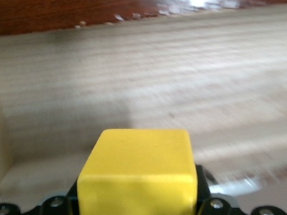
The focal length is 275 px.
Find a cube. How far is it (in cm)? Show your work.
Position in the image: (137, 189)
Edges: (77, 189), (197, 189)
Size in the image = 197 - 77 = 120 px
Physical size ~ 5.1 cm
Distance = focal length * physical size / size in the image = 275 * 5.1 / 120 = 11.7 cm
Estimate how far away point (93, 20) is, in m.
0.160
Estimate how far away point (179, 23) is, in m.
0.251
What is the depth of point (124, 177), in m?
0.115
